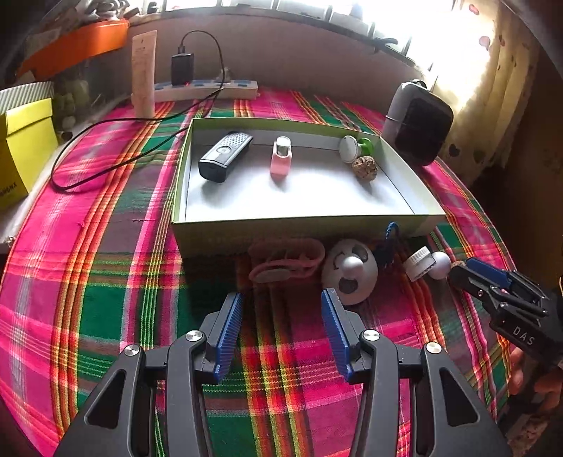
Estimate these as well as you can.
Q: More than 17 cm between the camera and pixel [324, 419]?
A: no
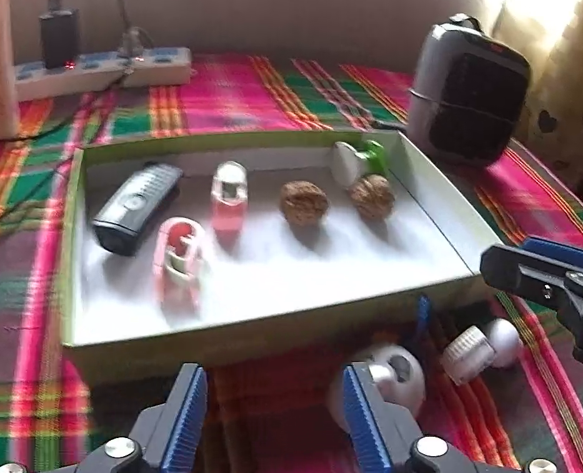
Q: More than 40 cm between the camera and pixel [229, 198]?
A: no
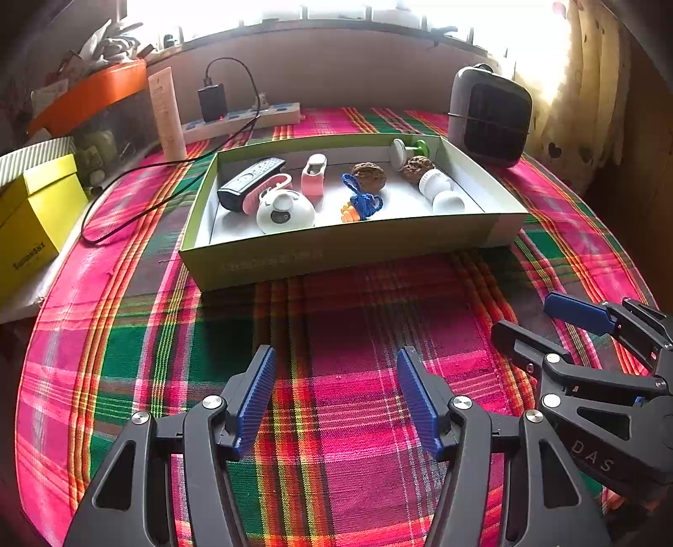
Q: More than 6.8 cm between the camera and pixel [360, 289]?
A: yes
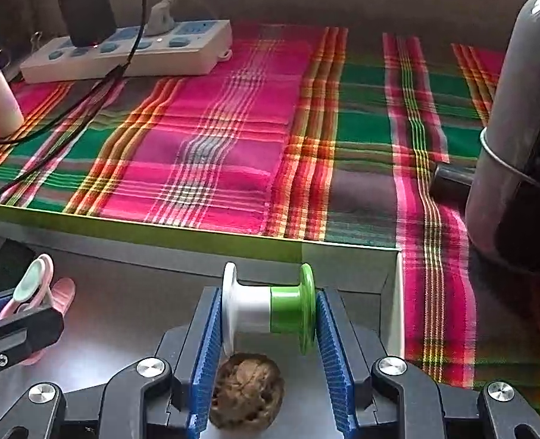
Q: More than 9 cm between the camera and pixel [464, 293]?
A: yes
